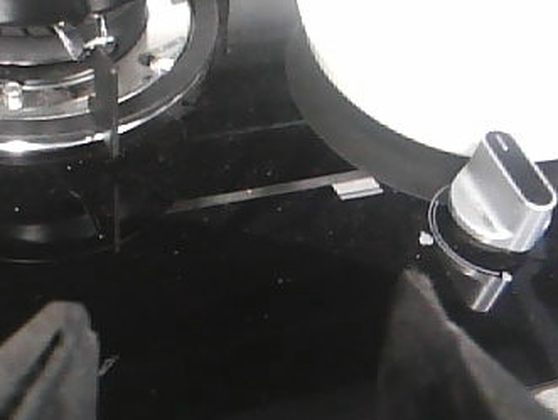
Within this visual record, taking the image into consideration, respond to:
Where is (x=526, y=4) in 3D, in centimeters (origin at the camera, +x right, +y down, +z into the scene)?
(13.7, -11.4, 45.8)

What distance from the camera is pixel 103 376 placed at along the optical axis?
28.8 centimetres

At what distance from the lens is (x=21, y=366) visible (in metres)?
0.095

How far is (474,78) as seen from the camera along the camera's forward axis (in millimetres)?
414

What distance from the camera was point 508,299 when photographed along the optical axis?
1.093 ft

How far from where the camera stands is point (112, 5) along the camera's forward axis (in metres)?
0.313

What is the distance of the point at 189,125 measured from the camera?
37.1 centimetres

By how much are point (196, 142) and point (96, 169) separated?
0.046m

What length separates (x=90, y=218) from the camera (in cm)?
33.0

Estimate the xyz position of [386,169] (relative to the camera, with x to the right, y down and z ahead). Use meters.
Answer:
(0.048, -0.018, 0.369)

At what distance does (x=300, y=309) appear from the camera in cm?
31.6

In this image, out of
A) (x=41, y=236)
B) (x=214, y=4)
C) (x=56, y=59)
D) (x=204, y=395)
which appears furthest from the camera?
(x=214, y=4)

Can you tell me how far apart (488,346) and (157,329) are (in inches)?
4.90

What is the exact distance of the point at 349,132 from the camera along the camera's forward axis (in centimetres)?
38.2

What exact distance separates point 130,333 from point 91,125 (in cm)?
9.8

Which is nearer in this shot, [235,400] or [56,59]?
[235,400]

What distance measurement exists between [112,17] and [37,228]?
97mm

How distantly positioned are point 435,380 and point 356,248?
236 millimetres

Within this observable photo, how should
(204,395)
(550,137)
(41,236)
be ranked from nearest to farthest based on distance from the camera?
1. (204,395)
2. (41,236)
3. (550,137)

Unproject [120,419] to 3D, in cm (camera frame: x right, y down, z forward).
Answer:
(-5.3, 7.0, 27.9)

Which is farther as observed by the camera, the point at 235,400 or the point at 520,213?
the point at 520,213

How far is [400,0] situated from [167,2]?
0.127 m

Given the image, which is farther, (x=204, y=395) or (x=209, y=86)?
(x=209, y=86)
